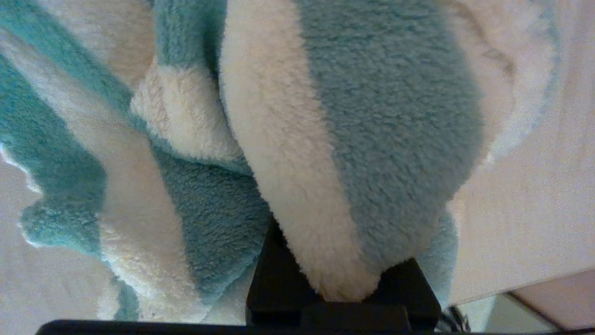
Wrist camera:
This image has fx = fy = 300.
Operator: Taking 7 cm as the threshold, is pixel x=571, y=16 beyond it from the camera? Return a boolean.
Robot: True
